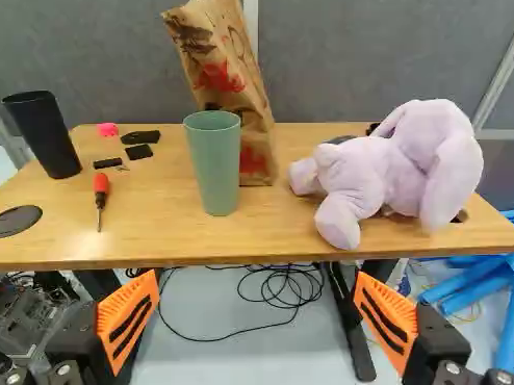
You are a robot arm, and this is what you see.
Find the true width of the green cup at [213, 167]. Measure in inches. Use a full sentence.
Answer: A gripper closing on the green cup at [213, 167] needs an opening of about 3.0 inches.
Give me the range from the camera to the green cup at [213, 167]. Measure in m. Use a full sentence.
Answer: Looking through the camera, the green cup at [213, 167] is about 0.394 metres away.
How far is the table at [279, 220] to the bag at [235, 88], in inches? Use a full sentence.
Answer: The estimated distance from the bag at [235, 88] to the table at [279, 220] is 9.1 inches.
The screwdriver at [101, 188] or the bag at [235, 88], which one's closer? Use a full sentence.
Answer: Between the screwdriver at [101, 188] and the bag at [235, 88], the nearer to the camera turns out to be the bag.
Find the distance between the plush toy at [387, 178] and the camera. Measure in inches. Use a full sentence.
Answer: The camera sees the plush toy at [387, 178] at a depth of 16.1 inches.
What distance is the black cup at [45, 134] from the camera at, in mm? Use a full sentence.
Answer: From the viewpoint of this photo, the black cup at [45, 134] is 501 millimetres away.
